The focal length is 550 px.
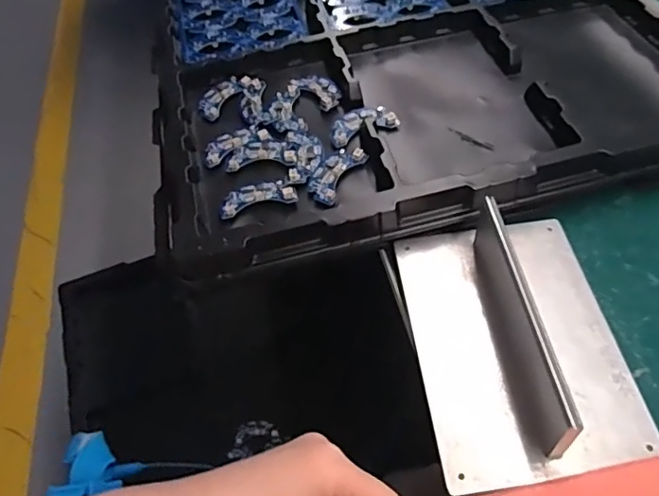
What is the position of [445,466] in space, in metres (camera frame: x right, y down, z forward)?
(0.074, 0.136, 0.343)

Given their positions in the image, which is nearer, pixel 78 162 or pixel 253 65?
pixel 253 65

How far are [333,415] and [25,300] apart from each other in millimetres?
886

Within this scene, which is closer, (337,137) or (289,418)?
(337,137)

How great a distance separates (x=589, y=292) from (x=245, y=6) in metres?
0.51

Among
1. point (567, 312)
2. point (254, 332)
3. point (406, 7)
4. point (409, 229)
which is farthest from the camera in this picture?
point (254, 332)

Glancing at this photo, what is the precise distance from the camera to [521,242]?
44.4 cm

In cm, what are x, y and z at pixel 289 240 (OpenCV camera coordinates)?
(-3.0, -0.6, 43.7)

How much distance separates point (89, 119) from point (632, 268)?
1494 millimetres

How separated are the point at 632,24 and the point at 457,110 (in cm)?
24.4

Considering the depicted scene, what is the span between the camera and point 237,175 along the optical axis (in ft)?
1.64

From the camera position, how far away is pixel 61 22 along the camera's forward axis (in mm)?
2109

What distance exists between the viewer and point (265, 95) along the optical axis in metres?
0.56

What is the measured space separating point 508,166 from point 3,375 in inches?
47.09

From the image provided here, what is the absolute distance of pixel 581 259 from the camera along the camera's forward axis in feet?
1.44

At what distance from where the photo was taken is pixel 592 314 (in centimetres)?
39.8

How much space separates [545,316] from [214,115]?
0.36m

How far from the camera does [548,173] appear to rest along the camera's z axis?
0.44 meters

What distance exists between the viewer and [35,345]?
1.26m

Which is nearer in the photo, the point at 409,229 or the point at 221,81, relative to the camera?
the point at 409,229

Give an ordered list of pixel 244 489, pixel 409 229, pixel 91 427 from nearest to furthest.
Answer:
pixel 244 489 < pixel 409 229 < pixel 91 427

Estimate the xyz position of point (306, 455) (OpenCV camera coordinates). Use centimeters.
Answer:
(-1.0, 10.2, 27.3)

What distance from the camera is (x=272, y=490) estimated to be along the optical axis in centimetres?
26.2
